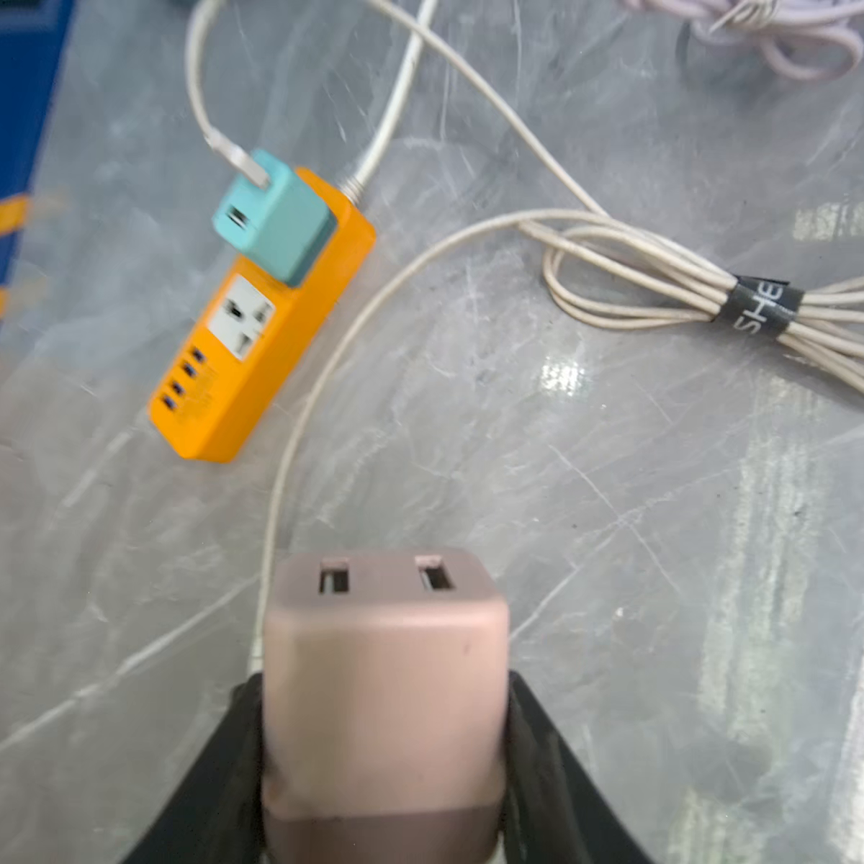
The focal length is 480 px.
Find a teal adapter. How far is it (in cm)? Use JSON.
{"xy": [276, 223], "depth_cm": 21.3}
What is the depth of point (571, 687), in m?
0.204
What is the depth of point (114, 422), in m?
0.337
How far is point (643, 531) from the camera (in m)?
0.200
